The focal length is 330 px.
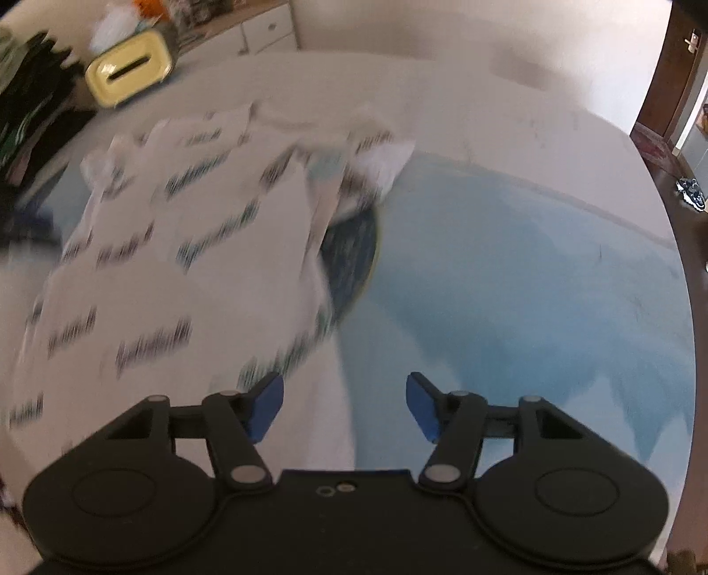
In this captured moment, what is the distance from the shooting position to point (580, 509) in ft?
0.132

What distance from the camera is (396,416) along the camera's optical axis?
0.164m

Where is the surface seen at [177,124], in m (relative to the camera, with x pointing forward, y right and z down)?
(0.338, -0.239, -0.243)

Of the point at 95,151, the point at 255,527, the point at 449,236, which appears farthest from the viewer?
the point at 95,151

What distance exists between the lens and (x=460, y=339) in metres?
0.180

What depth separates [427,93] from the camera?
1.037 ft

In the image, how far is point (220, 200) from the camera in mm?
254

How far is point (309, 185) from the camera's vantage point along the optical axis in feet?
0.821

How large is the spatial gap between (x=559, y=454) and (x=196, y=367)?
193 millimetres

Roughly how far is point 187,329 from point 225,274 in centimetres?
4.6

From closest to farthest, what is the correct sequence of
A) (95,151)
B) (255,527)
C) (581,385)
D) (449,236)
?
(255,527), (581,385), (449,236), (95,151)

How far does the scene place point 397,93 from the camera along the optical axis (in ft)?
1.050

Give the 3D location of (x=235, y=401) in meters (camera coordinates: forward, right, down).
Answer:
(0.094, -0.038, 0.029)

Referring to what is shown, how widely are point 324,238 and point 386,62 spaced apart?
348mm

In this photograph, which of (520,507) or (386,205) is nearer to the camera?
(520,507)

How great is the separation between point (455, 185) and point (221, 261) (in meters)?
0.182

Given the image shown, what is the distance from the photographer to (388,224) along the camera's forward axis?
22.0 cm

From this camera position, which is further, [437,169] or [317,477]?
[437,169]

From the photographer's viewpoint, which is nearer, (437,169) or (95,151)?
(437,169)

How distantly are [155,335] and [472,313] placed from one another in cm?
20.9

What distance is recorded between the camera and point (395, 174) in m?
0.244

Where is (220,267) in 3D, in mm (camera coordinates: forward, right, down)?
(219, -98, -29)

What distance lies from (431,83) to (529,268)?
28.6cm
